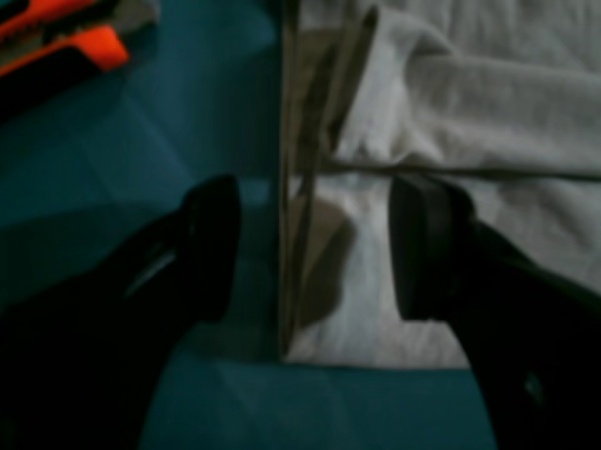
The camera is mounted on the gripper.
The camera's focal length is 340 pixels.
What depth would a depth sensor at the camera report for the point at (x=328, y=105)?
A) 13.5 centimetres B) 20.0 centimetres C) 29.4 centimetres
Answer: A
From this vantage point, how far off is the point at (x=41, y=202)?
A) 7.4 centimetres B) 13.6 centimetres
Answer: B
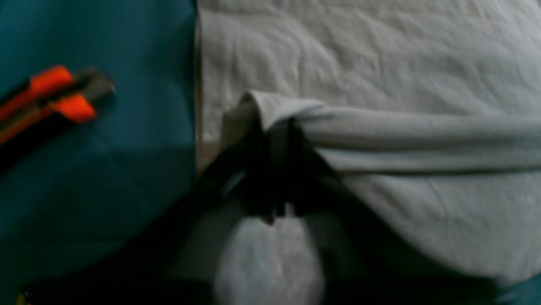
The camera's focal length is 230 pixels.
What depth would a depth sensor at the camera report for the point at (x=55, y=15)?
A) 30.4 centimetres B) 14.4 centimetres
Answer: B
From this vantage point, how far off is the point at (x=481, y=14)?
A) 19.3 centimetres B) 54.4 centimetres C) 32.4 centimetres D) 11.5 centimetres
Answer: A
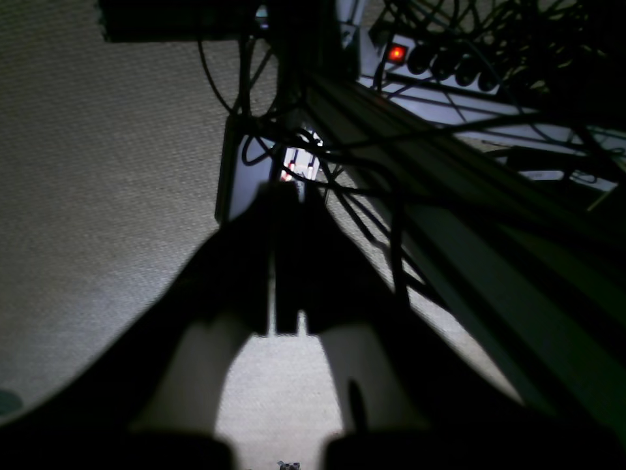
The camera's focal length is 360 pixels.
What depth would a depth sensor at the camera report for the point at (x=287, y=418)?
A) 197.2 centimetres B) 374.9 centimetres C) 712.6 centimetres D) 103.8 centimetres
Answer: D
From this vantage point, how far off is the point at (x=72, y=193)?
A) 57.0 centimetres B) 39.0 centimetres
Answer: A
